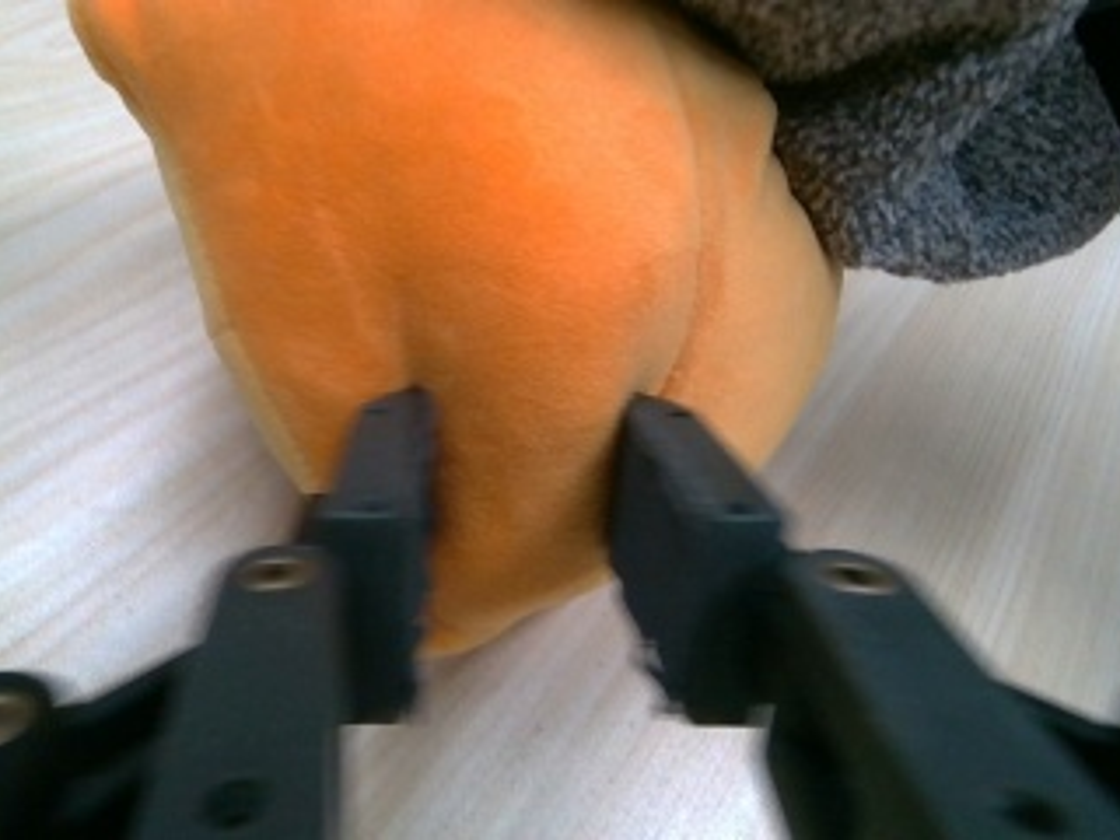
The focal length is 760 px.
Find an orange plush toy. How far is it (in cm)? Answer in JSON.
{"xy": [498, 225], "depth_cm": 8.8}
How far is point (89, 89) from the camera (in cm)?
21.9
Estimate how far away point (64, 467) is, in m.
0.14
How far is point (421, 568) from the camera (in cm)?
8.3
